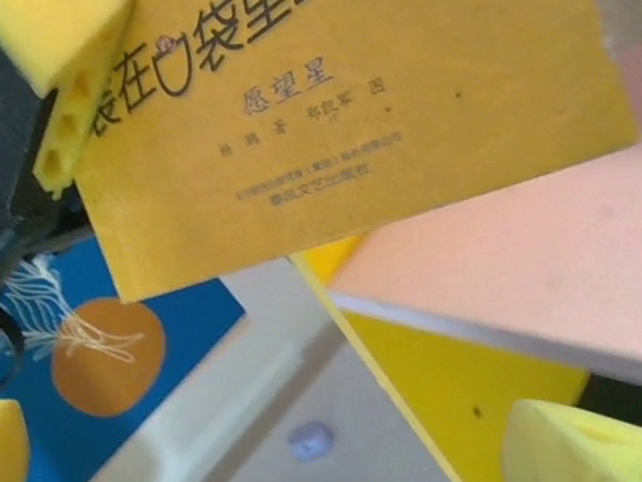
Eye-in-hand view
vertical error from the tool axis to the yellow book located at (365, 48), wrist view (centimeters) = up by 4.2
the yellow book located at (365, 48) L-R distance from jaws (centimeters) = right by 2.3
